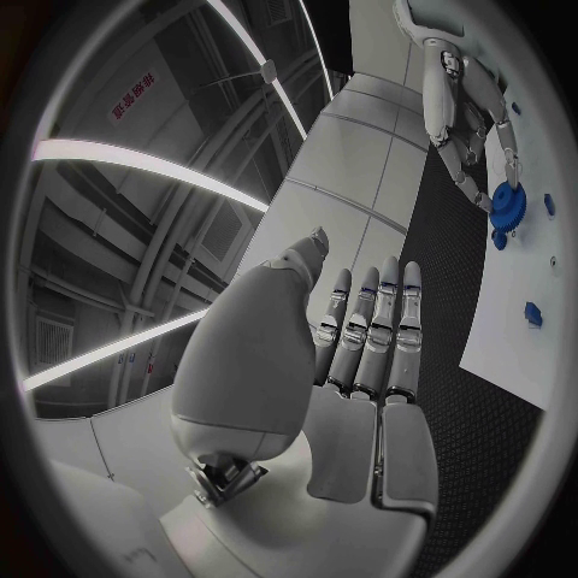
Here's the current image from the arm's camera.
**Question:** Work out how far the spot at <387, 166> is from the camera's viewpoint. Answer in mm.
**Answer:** Approximately 1108 mm.

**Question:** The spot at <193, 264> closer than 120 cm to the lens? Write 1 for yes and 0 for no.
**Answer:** 0

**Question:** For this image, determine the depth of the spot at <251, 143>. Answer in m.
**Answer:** Looks like 2.280 m.

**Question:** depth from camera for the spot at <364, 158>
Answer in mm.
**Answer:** Approximately 1183 mm.

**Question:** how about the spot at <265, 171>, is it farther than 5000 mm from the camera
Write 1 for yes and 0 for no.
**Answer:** 0

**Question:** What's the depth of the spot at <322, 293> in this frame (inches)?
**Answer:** Roughly 45.7 in.

